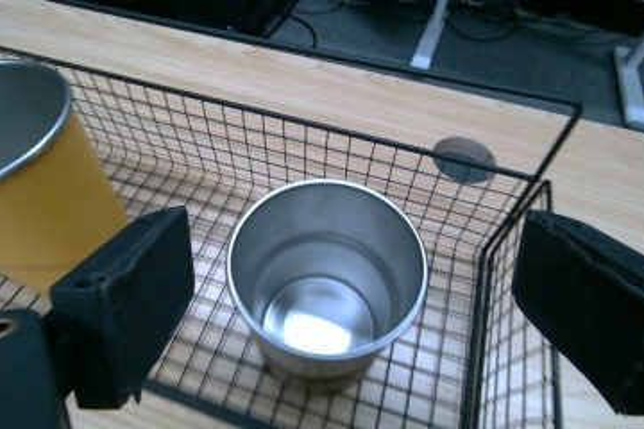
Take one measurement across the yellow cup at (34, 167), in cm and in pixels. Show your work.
Actual size ≈ 10.8 cm
Edge pixels: (34, 63), (34, 288)
Size in pixels = 288 - 63 = 225 px
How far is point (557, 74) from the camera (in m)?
1.468
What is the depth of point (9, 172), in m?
0.136
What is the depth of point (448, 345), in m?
0.218
